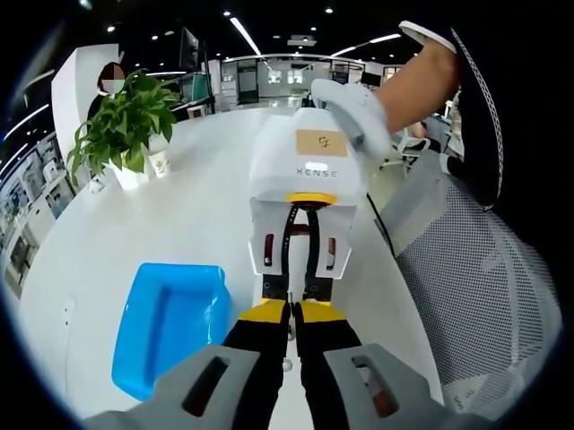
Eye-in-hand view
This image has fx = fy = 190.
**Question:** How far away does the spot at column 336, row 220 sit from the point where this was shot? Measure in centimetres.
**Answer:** 14.8 centimeters

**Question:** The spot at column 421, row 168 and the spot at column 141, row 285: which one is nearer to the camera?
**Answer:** the spot at column 141, row 285

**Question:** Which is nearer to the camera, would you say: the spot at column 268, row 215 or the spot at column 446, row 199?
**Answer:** the spot at column 268, row 215

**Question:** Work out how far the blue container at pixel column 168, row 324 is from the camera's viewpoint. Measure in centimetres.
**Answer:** 17.1 centimeters

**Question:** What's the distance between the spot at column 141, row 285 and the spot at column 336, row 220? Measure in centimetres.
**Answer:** 23.5 centimeters

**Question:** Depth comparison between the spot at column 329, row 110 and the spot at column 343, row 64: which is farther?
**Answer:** the spot at column 343, row 64

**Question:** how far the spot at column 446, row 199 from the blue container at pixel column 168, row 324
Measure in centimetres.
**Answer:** 41.9 centimeters

